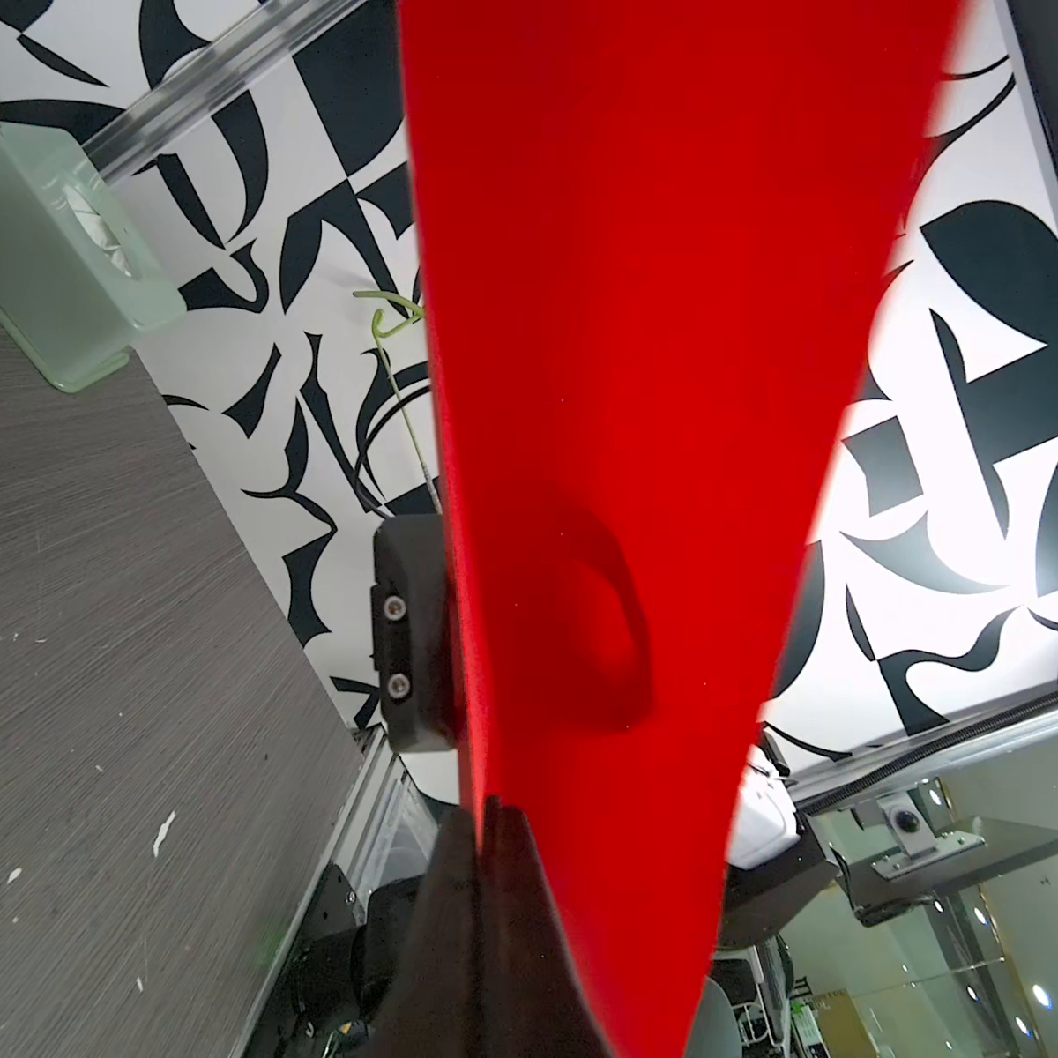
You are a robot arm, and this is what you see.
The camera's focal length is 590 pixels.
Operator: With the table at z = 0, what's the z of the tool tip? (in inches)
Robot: 14.8
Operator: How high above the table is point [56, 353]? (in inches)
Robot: 0.9
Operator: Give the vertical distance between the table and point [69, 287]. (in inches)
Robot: 2.8
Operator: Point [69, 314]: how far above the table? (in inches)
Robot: 2.2
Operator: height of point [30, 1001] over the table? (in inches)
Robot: 0.0
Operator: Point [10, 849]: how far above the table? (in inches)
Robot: 0.0
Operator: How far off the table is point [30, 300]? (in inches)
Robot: 1.4
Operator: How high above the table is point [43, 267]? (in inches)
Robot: 2.5
